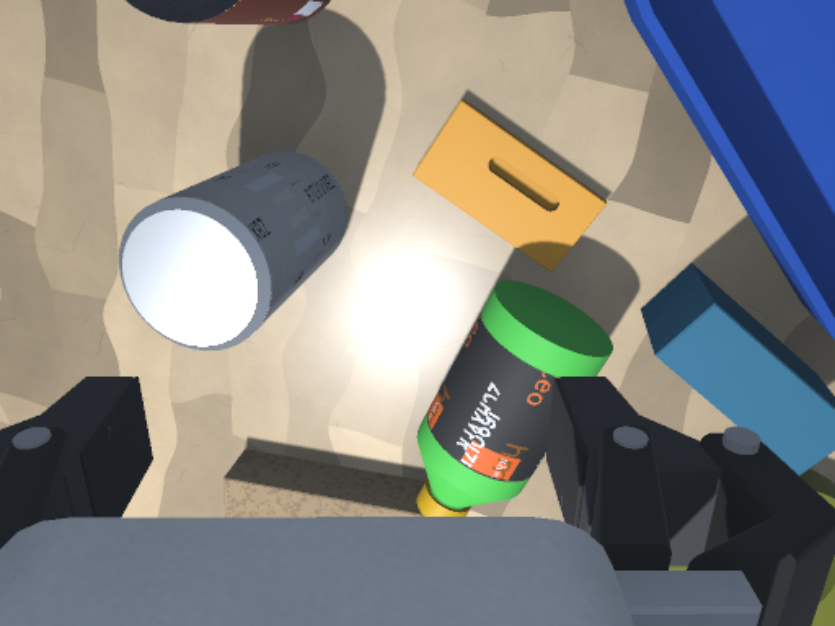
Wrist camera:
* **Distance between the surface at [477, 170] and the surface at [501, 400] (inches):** 4.6 in
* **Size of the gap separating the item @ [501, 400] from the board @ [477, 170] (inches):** 0.5 in
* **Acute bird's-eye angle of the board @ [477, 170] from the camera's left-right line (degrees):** 33°
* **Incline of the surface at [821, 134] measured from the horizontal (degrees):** 0°
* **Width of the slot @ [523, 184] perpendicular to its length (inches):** 0.3 in
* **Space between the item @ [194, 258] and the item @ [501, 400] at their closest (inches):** 3.3 in
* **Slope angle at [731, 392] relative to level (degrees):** 0°
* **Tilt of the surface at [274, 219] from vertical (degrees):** 0°
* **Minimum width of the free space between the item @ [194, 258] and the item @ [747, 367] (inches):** 6.5 in
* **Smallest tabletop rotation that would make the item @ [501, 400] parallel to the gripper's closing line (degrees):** 66°
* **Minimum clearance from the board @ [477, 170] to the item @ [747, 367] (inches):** 2.0 in
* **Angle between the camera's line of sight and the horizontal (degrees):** 66°
